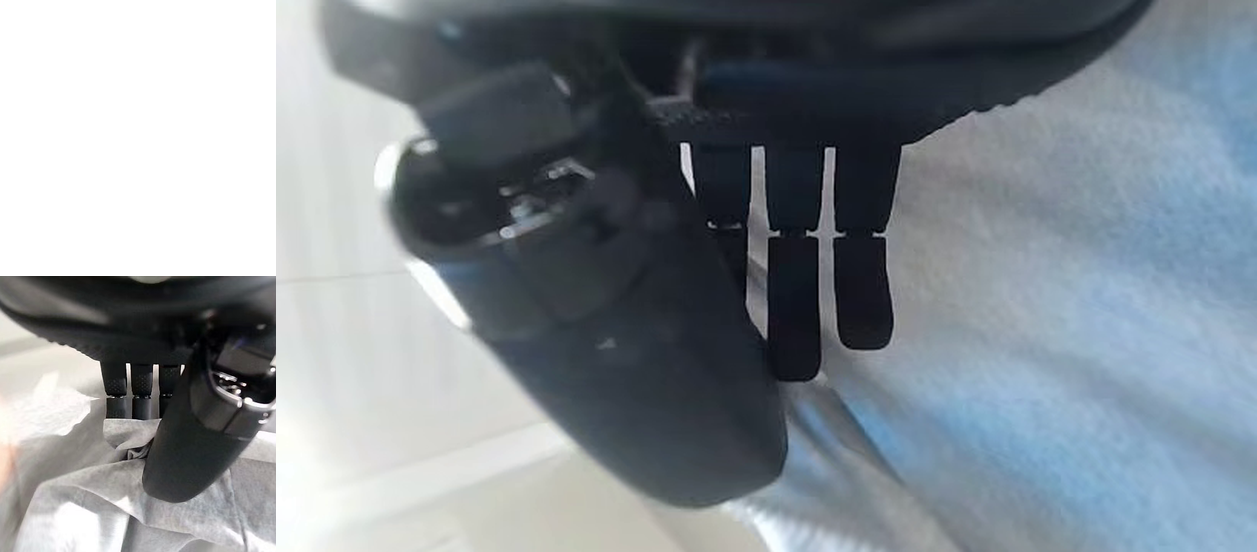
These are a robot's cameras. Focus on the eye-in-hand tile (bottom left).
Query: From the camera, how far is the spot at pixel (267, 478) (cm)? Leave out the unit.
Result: 10.0
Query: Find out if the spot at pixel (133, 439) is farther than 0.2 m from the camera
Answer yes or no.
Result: No
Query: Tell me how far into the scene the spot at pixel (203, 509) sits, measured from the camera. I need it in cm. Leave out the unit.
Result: 9.6
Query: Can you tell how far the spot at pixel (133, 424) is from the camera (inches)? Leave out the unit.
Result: 4.2
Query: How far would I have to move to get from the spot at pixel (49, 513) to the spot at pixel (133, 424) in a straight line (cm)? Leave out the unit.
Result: 7.6
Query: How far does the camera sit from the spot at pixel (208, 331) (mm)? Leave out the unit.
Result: 49
